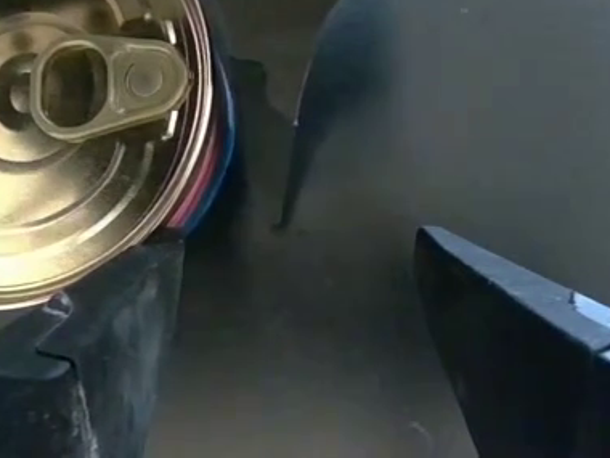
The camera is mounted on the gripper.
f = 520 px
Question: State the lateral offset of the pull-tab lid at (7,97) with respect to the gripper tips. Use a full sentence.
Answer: The lateral offset of the pull-tab lid at (7,97) from the gripper fingertips is 6.8 cm left.

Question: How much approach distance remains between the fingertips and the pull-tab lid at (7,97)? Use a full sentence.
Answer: Along the gripper's pointing direction, the pull-tab lid at (7,97) lies ahead of the fingertips by 2.1 cm.

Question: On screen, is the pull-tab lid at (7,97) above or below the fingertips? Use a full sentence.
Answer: In the picture, the pull-tab lid at (7,97) is above the fingertips.

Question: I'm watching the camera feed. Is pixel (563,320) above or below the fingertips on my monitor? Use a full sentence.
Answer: Pixel (563,320) appears below the fingertips in the shot.

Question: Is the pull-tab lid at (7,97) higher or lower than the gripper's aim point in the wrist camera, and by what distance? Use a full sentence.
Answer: The up/down offset of the pull-tab lid at (7,97) from the tool axis, in the gripper's frame, is 2.9 cm up.

